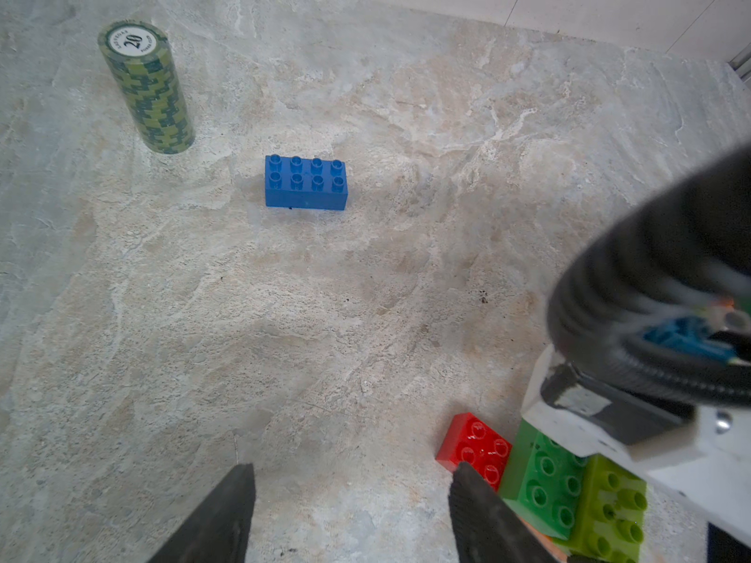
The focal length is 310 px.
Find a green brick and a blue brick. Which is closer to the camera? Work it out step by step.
Green brick: pixel (541, 475), depth: about 15.9 cm
Blue brick: pixel (304, 184), depth: about 23.6 cm
Comparison: 15.9 < 23.6
Closer to the camera: green brick
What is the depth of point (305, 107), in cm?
29.5
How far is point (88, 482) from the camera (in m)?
0.160
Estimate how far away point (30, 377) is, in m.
0.173
